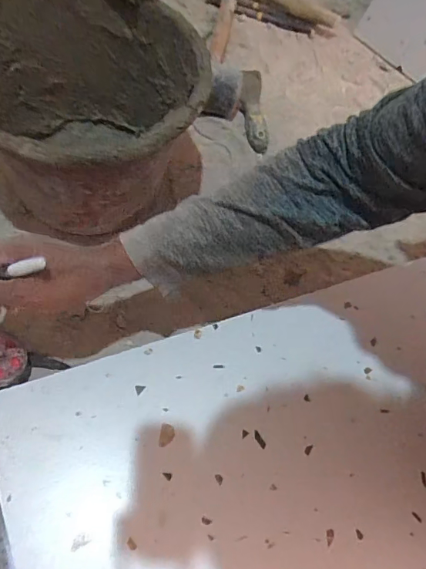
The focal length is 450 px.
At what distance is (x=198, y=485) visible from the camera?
44.0 cm

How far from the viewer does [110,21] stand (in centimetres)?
55.6

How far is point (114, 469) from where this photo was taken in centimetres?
43.5

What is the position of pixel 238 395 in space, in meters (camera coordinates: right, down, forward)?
(0.026, 0.123, 0.495)

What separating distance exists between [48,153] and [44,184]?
3.56 inches

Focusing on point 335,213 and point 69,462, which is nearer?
point 335,213

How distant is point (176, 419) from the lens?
471mm

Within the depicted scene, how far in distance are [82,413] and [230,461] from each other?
16.1 cm

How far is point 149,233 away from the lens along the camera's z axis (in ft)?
1.256

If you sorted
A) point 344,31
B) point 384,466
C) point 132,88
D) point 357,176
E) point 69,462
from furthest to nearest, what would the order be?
point 344,31 → point 132,88 → point 384,466 → point 69,462 → point 357,176

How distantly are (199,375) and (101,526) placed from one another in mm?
178

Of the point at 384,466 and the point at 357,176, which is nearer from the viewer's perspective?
the point at 357,176

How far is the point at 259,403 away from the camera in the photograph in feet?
1.626

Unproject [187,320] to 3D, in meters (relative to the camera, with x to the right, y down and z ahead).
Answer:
(-0.034, 0.045, 0.554)

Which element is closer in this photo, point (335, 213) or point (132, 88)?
point (335, 213)

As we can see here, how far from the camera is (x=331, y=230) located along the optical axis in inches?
15.61

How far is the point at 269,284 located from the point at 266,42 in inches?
21.01

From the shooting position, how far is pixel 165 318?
0.549 m

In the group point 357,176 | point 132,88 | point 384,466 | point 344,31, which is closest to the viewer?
point 357,176

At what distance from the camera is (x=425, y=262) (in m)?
0.632

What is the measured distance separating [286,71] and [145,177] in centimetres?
46.2

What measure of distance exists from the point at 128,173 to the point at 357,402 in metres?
0.360

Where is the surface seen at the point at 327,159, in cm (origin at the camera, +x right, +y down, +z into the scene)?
(9.0, -10.0, 37.2)
